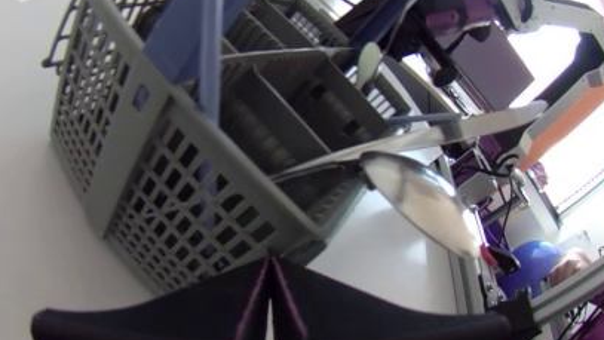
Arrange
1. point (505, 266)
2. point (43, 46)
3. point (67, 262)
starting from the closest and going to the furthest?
point (67, 262) → point (43, 46) → point (505, 266)

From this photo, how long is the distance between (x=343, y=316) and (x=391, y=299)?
28.1 centimetres

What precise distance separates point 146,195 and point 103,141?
0.034 metres

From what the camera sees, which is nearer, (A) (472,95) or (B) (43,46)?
(B) (43,46)

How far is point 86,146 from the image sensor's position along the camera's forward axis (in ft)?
0.476

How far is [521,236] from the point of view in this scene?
3.042 metres

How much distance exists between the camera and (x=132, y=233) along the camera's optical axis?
0.486ft

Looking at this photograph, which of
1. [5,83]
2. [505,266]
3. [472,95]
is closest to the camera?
[5,83]

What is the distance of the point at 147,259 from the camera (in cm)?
15.1

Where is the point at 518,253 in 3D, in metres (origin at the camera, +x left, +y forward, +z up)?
(-2.055, 2.626, -0.757)

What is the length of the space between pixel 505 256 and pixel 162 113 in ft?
1.732

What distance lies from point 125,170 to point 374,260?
26.0 centimetres

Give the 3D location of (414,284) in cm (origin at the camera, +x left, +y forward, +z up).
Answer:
(-12.8, 34.7, -12.6)

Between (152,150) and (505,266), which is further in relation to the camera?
(505,266)

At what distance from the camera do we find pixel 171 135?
0.388 feet

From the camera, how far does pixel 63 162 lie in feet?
0.544

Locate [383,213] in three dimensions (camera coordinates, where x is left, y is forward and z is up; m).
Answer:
(-0.098, 0.392, -0.051)

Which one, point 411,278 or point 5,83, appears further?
point 411,278

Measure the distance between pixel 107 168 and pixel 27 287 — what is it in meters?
0.077

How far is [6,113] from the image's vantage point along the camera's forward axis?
15.5 centimetres

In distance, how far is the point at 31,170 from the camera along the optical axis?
0.152 meters

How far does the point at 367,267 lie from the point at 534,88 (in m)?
2.498

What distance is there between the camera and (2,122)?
14.9 cm
